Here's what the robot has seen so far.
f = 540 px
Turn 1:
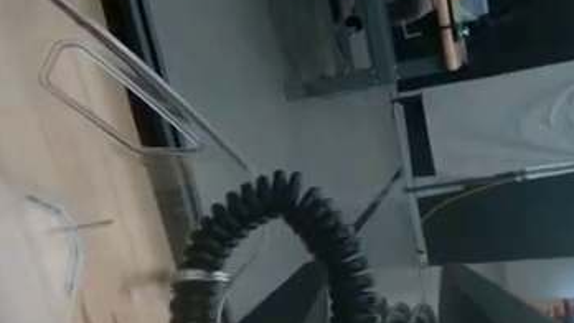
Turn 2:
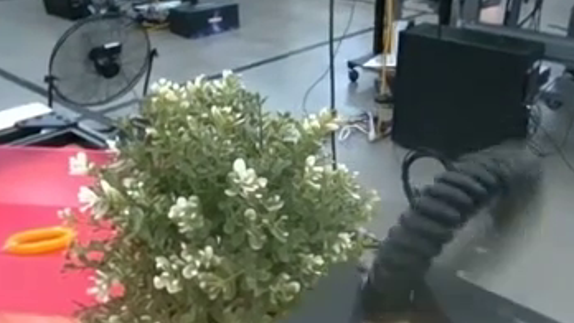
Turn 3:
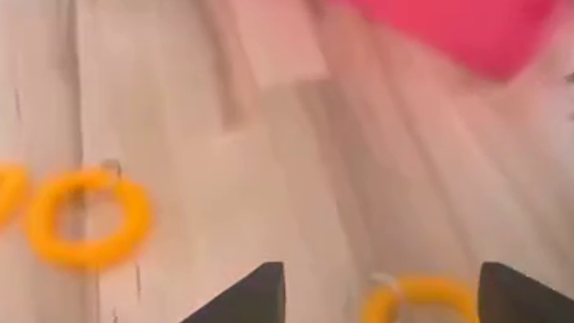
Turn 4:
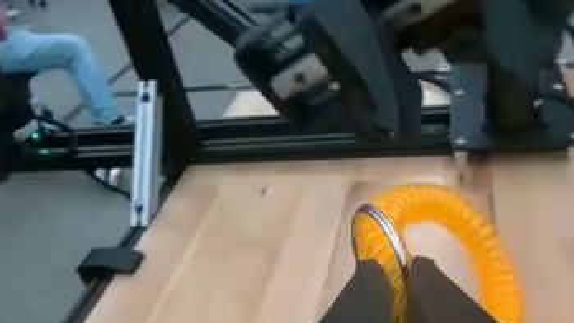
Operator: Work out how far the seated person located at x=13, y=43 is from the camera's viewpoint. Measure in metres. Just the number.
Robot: 2.7
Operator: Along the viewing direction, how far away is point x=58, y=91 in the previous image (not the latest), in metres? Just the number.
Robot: 0.3
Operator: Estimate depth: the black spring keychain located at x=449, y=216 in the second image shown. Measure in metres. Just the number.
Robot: 0.1
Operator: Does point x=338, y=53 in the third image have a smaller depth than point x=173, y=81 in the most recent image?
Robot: yep
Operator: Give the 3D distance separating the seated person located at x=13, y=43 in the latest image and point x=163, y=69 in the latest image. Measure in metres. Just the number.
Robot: 2.5
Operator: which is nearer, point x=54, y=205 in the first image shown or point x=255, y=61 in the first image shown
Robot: point x=54, y=205 in the first image shown
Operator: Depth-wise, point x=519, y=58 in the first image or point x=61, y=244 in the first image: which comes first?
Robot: point x=61, y=244 in the first image
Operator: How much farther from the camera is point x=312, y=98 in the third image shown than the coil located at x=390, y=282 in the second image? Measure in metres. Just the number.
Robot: 0.2
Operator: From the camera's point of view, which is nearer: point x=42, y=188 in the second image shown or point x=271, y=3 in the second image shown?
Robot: point x=42, y=188 in the second image shown
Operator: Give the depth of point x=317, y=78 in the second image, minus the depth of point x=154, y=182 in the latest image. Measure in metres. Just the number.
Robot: 3.1
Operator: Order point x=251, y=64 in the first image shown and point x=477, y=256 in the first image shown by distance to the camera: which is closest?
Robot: point x=251, y=64 in the first image shown
